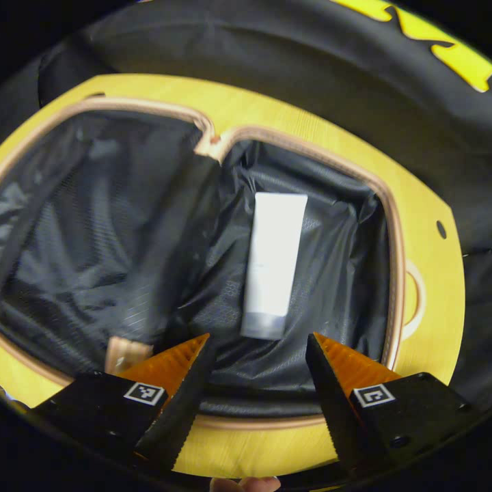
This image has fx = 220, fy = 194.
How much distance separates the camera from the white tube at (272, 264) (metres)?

0.21 m or so.

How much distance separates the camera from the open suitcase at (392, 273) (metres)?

0.21 m or so.

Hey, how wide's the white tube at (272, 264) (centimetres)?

Around 5 cm, I'd say.

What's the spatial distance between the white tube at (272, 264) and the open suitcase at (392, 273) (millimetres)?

About 136 mm.

